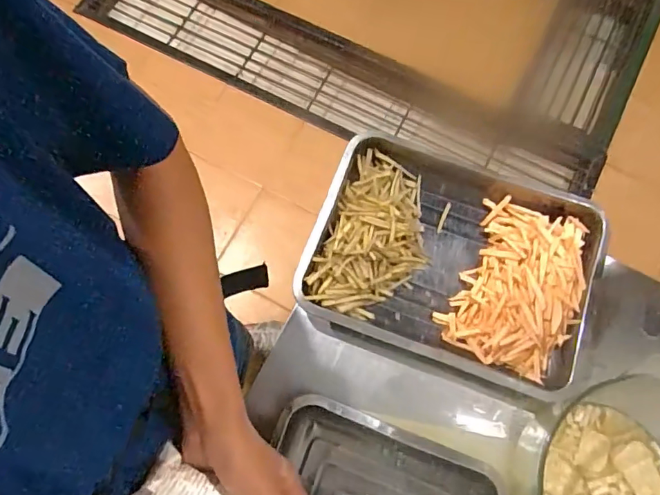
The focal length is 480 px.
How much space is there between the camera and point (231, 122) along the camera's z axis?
5.164ft

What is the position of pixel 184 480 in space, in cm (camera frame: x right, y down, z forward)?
(-11.9, 19.0, 39.1)

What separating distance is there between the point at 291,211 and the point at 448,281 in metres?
0.894

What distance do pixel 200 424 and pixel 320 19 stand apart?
2090 millimetres

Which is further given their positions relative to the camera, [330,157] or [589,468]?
[330,157]

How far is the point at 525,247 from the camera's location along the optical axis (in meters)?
0.602

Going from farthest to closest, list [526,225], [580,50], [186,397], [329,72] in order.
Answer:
[580,50], [329,72], [526,225], [186,397]

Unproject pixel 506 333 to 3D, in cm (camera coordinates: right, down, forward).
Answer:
(20.9, 10.2, 56.7)

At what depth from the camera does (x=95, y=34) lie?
5.271 ft

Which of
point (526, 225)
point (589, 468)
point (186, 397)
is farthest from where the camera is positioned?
point (526, 225)

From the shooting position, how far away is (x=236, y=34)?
1.664m

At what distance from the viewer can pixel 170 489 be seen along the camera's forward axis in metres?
0.385

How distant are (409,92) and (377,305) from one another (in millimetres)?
1200

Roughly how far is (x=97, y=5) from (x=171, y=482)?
1818 millimetres

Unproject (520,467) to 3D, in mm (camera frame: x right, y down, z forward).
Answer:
(210, 242, 529)

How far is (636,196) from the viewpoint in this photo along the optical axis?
1710mm

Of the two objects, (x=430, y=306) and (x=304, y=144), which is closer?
(x=430, y=306)

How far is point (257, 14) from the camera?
1636mm

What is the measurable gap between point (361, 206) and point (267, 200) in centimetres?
94.2

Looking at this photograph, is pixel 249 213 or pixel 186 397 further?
pixel 249 213

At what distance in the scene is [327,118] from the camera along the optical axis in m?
1.625

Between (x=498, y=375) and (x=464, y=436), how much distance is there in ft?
0.268

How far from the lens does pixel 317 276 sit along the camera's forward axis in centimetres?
58.3
